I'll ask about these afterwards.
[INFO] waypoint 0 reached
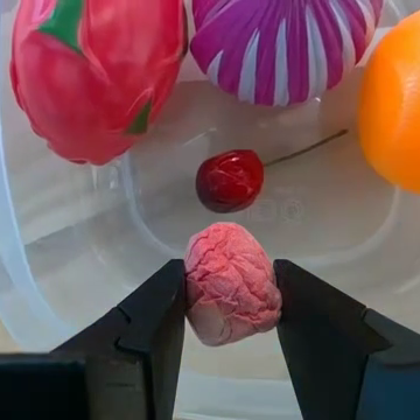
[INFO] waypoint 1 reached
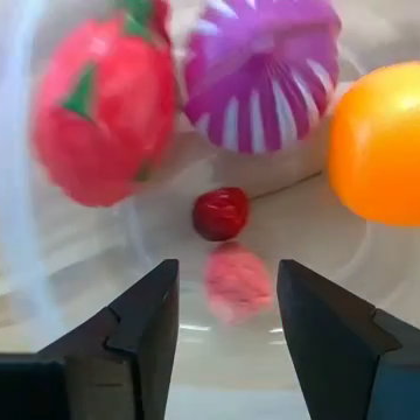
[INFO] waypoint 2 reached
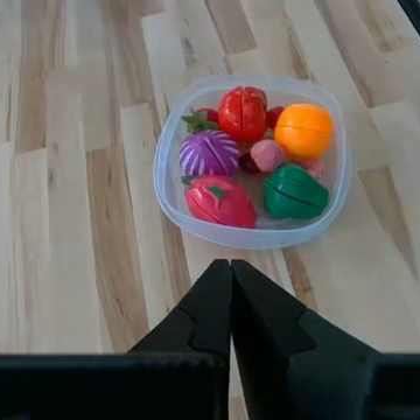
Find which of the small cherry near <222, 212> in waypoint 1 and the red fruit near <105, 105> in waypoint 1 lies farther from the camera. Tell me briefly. Probably the small cherry.
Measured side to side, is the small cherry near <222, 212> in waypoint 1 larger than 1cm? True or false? true
